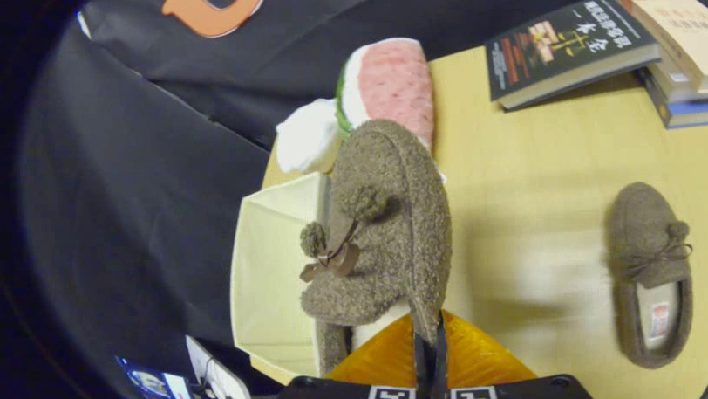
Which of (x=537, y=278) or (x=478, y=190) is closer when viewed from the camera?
(x=537, y=278)

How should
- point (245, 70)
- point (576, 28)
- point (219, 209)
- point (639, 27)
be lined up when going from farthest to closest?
1. point (219, 209)
2. point (245, 70)
3. point (576, 28)
4. point (639, 27)

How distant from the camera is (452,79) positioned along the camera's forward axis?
46.7cm

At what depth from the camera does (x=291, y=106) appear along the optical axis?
2.943ft

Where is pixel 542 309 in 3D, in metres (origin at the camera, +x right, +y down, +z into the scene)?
(0.200, 0.150, 0.241)

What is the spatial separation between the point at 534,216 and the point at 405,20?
0.564 meters

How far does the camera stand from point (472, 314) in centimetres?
29.9

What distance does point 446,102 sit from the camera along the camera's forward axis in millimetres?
454

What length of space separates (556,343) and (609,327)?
65mm

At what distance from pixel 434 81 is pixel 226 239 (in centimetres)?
91.1

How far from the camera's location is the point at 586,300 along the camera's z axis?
0.684 feet

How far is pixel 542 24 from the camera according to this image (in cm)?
28.5

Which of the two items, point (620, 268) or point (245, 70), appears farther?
point (245, 70)

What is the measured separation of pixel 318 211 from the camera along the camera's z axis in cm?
30.2

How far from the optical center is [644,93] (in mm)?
208

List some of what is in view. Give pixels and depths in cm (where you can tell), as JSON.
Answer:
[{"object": "fuzzy brown wool slipper", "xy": [388, 236]}, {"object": "open cream fabric box", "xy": [270, 279], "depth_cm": 42.8}, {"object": "pale wooden table", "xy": [537, 157], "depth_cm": 31.2}]

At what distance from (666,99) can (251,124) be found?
3.861ft

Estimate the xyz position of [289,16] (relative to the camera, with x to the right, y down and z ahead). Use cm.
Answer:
(-21.0, -50.3, 54.4)
